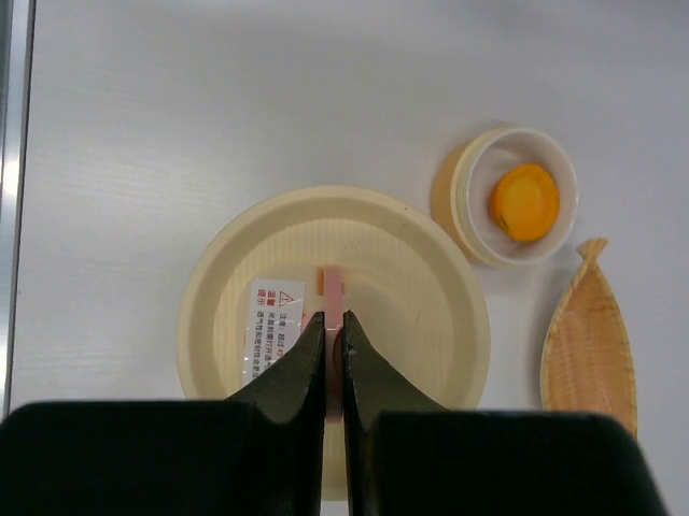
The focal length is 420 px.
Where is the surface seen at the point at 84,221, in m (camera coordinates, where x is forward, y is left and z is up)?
(0.292, 0.182, 0.028)

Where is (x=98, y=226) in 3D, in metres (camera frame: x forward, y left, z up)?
(0.295, 0.173, 0.025)

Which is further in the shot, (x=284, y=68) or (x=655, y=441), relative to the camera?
(x=655, y=441)

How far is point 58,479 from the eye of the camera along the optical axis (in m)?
0.030

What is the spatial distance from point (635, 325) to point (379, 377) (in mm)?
469

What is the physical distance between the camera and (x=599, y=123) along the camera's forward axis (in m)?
0.412

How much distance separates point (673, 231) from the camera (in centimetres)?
45.1

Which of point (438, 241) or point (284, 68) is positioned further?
point (284, 68)

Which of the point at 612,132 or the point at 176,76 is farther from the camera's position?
the point at 612,132

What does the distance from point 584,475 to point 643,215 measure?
50.6 cm

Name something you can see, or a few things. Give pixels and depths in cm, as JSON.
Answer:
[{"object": "cream bowl", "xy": [461, 204], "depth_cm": 32.1}, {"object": "round cream lid", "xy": [420, 290], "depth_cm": 16.2}, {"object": "orange leaf-shaped dish", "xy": [589, 344], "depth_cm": 40.9}]

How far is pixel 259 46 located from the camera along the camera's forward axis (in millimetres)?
317

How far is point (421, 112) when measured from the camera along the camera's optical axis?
1.172 feet

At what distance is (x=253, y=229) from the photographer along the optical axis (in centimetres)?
15.6

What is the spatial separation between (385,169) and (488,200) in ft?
0.308

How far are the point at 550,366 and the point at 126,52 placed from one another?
432mm

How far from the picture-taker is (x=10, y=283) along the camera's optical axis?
0.924ft

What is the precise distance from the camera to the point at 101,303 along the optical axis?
29.8 cm
